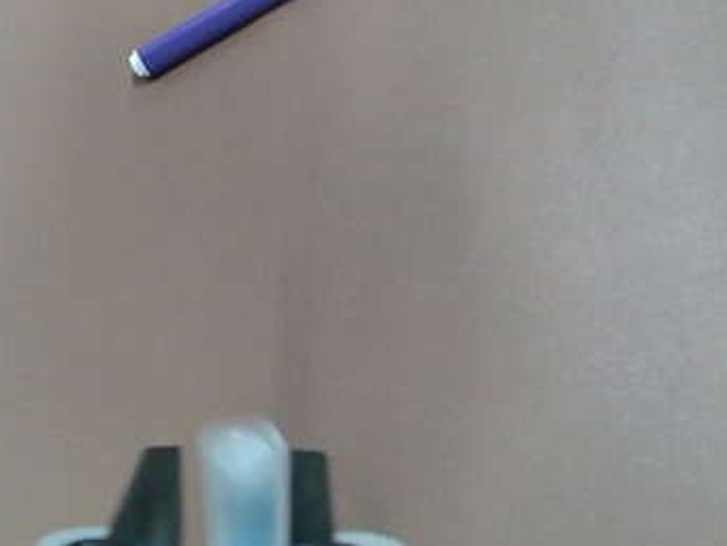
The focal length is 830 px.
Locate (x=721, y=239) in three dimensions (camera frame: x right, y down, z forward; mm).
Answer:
(138, -13, 330)

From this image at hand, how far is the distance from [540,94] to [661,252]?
0.293ft

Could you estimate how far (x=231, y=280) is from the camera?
36.5 cm

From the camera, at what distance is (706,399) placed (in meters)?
0.309

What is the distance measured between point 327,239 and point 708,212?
0.155 meters

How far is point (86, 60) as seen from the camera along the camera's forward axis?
0.436 meters

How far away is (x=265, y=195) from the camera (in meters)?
0.379

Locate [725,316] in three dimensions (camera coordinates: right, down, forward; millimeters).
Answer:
(134, 15, 319)

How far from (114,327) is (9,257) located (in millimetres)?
75

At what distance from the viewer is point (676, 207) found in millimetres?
339

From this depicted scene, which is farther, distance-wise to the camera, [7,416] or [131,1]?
[131,1]

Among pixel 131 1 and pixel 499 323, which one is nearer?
pixel 499 323

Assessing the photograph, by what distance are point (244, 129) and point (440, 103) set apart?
95mm

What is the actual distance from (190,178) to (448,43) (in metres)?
0.140

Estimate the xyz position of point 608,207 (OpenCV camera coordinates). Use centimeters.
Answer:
(9.9, -2.7, 34.5)

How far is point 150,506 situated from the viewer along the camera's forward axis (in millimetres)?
136

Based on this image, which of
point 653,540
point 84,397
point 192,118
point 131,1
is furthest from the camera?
point 131,1

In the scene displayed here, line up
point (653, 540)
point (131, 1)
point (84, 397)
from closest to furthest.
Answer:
point (653, 540) → point (84, 397) → point (131, 1)

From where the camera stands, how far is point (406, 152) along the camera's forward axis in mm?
373

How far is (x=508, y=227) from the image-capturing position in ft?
1.147

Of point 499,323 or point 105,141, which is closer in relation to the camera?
point 499,323

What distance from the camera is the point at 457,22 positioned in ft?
1.300
